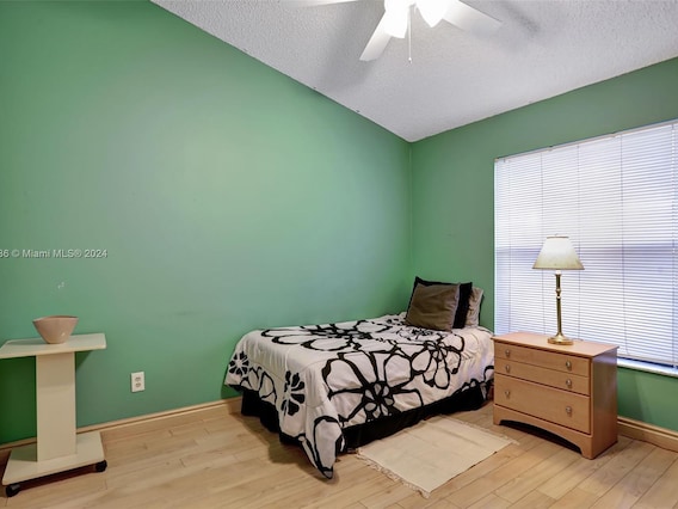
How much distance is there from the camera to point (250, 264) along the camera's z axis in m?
3.09

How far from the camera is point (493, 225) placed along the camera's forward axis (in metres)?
3.41

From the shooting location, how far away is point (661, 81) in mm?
2463

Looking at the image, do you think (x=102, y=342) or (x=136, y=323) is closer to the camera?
(x=102, y=342)

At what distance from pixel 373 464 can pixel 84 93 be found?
277cm

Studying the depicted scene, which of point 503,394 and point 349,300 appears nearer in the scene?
point 503,394

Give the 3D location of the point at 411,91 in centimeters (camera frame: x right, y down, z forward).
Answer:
(57, -129, 322)

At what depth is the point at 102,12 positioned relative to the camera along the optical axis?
255cm

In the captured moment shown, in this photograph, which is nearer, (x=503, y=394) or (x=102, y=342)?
(x=102, y=342)

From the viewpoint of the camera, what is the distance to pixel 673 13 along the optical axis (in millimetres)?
2092

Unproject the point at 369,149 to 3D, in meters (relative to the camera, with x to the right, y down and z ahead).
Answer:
(0.29, -0.98, 3.82)

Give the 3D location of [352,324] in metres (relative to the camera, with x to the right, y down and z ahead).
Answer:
(0.12, 0.59, 3.43)

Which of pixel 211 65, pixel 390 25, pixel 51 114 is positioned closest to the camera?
pixel 390 25

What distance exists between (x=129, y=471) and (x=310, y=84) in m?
2.97

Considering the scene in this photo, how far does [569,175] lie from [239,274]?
250 cm

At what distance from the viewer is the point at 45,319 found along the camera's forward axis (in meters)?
2.07

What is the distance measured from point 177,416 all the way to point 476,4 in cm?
313

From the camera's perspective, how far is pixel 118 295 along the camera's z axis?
102 inches

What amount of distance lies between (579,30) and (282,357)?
2.55 m

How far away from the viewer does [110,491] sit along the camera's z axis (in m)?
1.97

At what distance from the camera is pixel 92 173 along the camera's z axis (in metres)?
2.51

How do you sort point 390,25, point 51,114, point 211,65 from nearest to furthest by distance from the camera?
1. point 390,25
2. point 51,114
3. point 211,65

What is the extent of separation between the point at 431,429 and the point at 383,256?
1708 millimetres
